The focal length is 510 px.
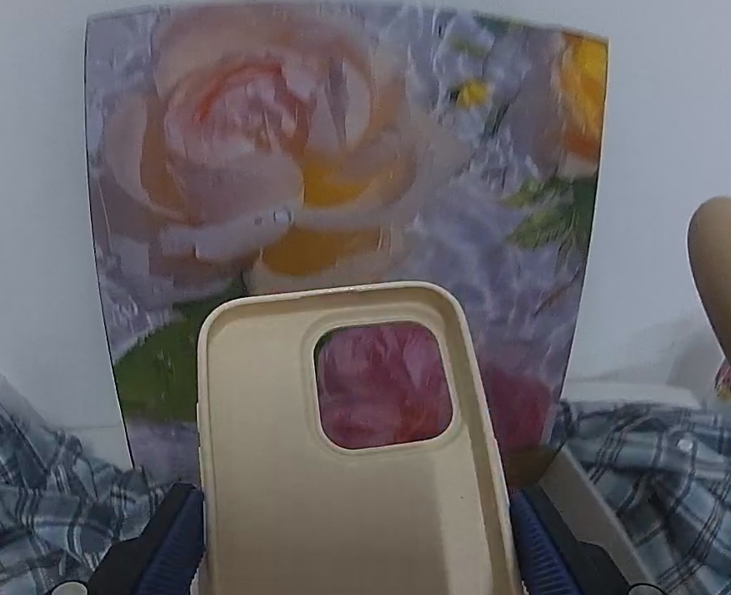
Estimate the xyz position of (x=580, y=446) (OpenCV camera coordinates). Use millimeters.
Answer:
(158, 105, 339)

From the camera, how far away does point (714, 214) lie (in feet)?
0.338

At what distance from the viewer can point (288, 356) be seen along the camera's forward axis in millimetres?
134

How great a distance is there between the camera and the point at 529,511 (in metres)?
0.100

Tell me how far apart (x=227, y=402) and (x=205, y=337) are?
0.063ft

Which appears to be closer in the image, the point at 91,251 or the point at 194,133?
the point at 194,133

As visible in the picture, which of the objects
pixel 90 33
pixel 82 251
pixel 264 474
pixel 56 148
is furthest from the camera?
pixel 82 251

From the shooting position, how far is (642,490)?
312 millimetres

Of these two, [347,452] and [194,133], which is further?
[194,133]

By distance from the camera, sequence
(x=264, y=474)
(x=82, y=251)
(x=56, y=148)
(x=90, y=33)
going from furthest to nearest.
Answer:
(x=82, y=251)
(x=56, y=148)
(x=90, y=33)
(x=264, y=474)

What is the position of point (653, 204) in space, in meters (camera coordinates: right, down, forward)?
(0.235, -0.082, 0.368)

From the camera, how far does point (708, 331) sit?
1.527ft

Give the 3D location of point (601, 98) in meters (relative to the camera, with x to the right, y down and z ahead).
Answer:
(0.140, -0.123, 0.269)

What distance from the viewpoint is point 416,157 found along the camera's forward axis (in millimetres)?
268

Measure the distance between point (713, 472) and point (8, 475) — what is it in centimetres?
49.5

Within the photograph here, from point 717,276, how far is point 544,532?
6.9 cm

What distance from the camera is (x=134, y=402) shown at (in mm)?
289

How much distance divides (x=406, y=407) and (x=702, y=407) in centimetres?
31.5

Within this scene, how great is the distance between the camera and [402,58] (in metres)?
0.250

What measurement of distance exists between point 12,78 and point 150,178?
11.4 centimetres

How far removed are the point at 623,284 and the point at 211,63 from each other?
0.360 meters

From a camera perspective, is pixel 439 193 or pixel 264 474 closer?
pixel 264 474

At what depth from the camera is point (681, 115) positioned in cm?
33.0
